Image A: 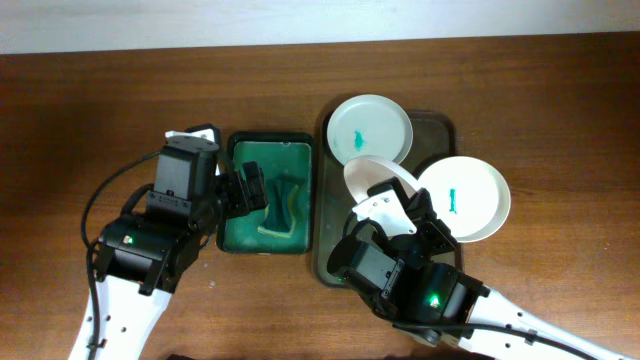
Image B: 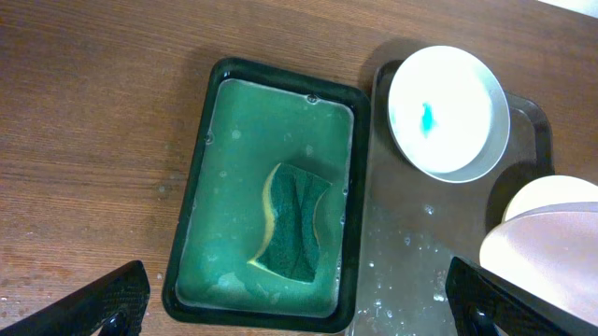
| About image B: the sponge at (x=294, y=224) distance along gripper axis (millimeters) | 196 |
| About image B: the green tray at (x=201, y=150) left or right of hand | left |
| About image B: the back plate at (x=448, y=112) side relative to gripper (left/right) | right |
